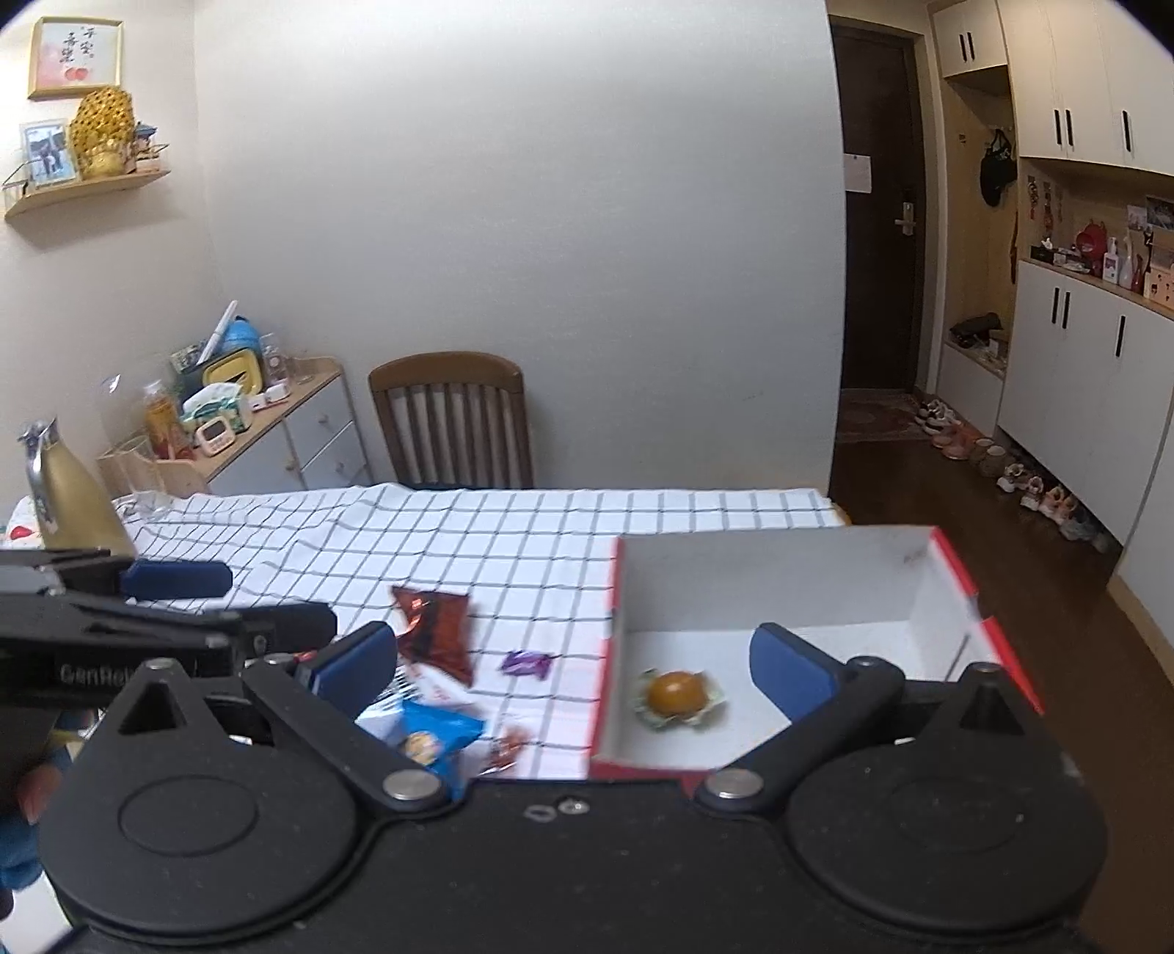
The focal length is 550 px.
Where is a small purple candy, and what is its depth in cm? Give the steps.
Location: (525, 663)
Edge pixels: (502, 661), (550, 667)
Size in the image = √((550 − 502)² + (667 − 661)²) = 48 px
Physical size ≈ 4.1 cm
Distance from the camera = focal length × physical size ÷ size in the image = 550 × 4.1 ÷ 48 = 47.0 cm
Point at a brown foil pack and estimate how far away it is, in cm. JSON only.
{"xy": [436, 622], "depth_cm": 43.8}
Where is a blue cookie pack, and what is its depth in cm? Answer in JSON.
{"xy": [433, 737], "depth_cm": 33.1}
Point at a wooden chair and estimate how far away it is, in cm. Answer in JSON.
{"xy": [451, 420], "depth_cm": 129.6}
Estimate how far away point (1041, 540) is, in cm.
147.0
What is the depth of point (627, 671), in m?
0.42
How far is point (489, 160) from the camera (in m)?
1.01
